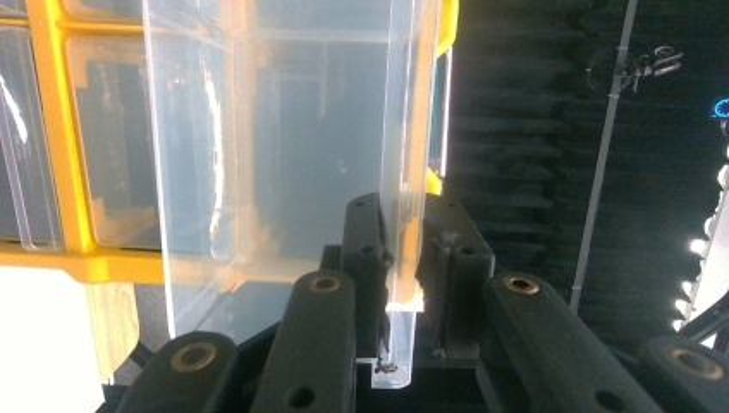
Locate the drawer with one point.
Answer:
(284, 129)

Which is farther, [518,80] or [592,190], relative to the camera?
[592,190]

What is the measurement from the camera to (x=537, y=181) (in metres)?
1.937

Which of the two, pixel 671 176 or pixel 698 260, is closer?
pixel 671 176

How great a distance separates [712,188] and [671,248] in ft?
1.198

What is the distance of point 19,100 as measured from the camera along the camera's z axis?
18.7 centimetres

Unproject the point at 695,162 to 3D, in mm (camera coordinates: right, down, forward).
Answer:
(1684, -219, 1883)

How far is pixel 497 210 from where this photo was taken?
199.5cm

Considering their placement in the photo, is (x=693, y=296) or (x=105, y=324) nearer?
(x=105, y=324)

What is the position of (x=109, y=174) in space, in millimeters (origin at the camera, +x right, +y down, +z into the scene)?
(-139, -17, 203)

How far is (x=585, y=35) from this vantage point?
65.69 inches

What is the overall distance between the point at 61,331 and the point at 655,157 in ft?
7.764

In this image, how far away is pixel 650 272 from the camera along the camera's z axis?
209.9 cm

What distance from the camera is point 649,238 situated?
203.4cm

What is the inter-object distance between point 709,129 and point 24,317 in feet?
8.337

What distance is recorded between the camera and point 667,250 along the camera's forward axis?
2.049 m

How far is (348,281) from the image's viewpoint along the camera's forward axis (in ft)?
0.239

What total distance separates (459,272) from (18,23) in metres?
0.237
